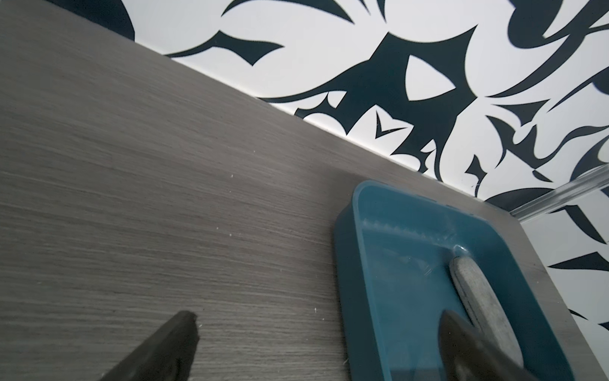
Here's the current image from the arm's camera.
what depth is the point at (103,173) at 246 millimeters
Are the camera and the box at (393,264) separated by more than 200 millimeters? yep
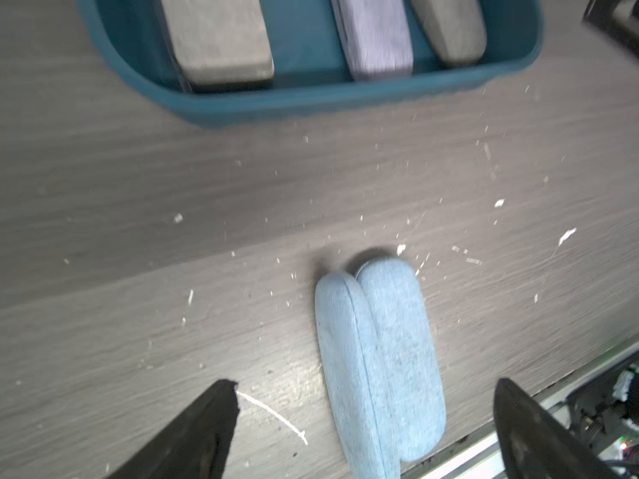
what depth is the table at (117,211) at 230 millimeters
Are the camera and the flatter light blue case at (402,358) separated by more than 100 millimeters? yep
